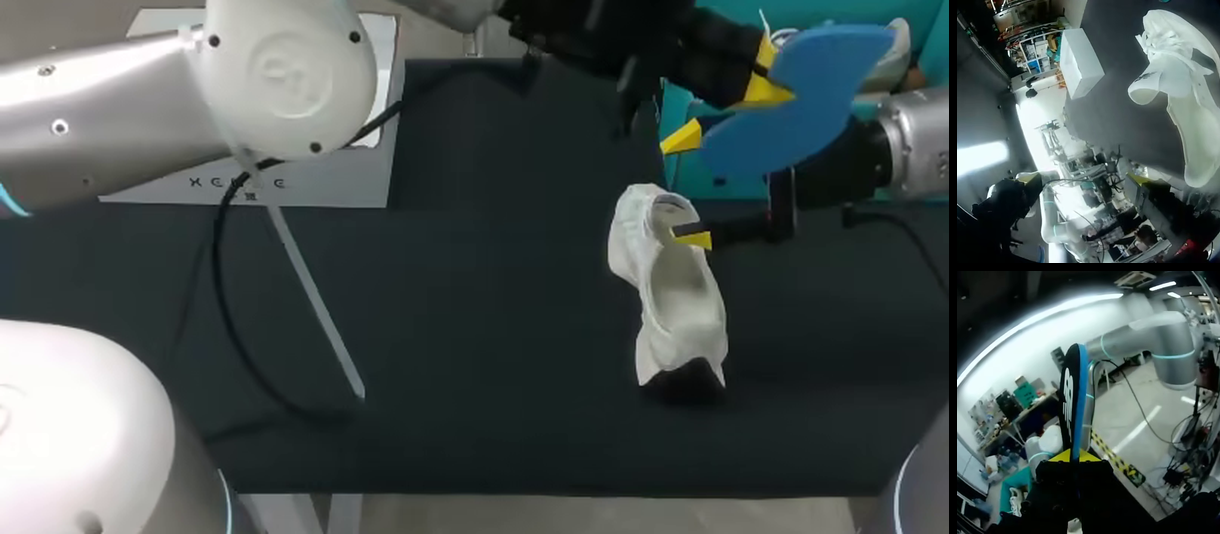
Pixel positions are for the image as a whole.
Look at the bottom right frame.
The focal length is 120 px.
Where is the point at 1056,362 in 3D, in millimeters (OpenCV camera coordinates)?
(-730, -932, 2494)

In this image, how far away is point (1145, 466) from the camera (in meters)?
1.05

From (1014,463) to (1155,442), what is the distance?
263.5cm

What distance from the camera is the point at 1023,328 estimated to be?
85.55 inches

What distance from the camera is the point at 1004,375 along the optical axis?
226.6 centimetres

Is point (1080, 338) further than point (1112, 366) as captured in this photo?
No

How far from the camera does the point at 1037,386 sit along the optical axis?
2.70m

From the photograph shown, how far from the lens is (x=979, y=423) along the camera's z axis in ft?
7.02

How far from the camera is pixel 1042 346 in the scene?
8.191ft

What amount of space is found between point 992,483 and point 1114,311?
622.8cm

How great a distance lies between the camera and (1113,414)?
82.99 inches

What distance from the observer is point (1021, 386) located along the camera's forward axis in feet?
7.41

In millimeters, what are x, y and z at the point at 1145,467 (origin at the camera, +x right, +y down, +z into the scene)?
(658, 706, 1035)

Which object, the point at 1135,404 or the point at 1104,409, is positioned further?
the point at 1104,409

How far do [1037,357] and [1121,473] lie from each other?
113.87 inches

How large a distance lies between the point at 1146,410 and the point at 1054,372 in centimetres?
227.0
